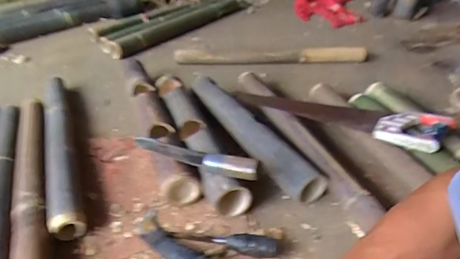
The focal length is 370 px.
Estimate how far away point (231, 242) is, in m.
0.666
